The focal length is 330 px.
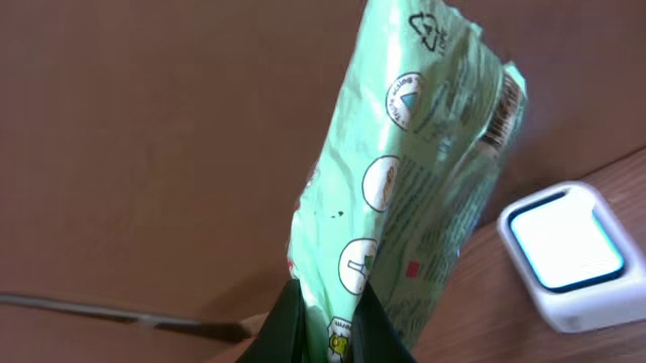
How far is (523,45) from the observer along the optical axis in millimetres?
252

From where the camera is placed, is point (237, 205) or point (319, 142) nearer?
point (319, 142)

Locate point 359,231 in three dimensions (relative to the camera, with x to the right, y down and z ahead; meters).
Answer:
(0.008, 0.011, 0.074)

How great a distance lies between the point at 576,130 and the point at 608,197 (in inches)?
3.77

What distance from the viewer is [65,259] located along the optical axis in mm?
436

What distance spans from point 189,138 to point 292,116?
92mm

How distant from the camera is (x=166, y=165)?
0.306 meters

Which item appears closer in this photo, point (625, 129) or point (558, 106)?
point (558, 106)

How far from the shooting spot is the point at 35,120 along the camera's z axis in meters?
0.252

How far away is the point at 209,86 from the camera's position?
0.247 m

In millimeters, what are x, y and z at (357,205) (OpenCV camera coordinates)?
(8, 5, 76)

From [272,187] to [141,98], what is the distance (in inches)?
5.80

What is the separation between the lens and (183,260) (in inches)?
18.04

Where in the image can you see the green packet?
(424, 172)

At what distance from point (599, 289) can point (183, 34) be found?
1.287 ft

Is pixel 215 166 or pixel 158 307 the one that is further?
pixel 158 307

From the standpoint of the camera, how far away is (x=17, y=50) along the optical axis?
210 mm

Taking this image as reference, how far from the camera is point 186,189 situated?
33.5 cm
